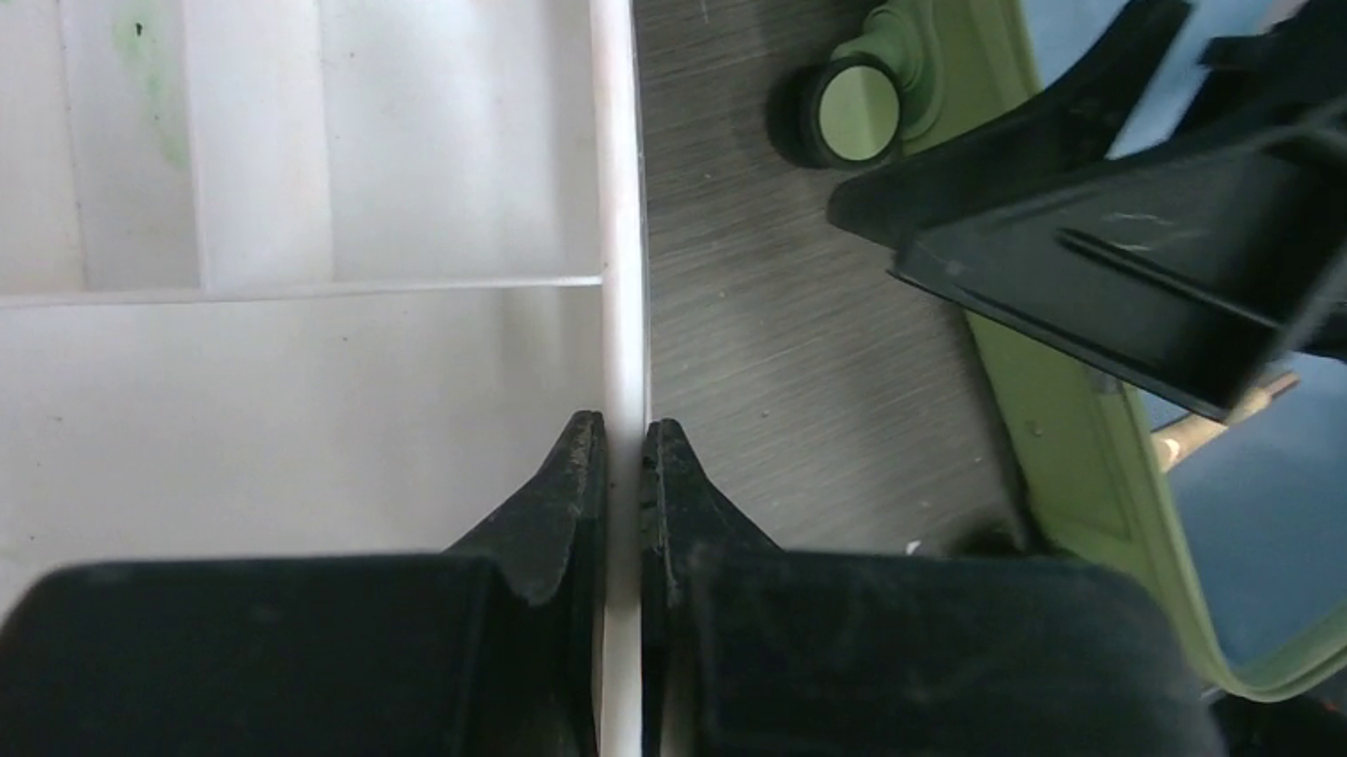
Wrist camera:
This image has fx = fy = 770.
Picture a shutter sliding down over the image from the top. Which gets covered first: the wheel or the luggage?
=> the wheel
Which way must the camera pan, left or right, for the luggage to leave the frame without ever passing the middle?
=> left
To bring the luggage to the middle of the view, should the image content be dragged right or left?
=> left
